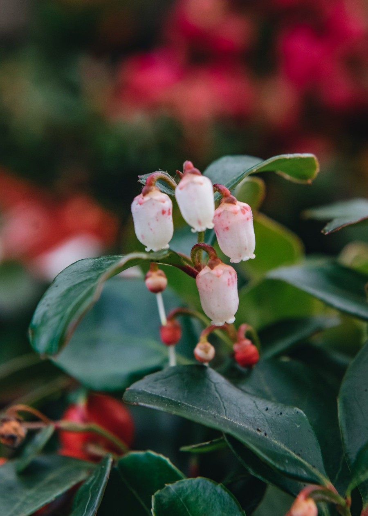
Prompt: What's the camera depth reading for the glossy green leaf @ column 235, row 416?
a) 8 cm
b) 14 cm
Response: a)

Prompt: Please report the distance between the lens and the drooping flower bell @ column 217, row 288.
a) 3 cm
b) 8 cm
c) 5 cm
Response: b)

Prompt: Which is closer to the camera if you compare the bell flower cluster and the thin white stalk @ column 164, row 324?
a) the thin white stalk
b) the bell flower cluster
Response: b)

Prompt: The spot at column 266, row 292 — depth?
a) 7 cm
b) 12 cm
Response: b)

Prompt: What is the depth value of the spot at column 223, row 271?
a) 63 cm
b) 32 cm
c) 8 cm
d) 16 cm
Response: c)

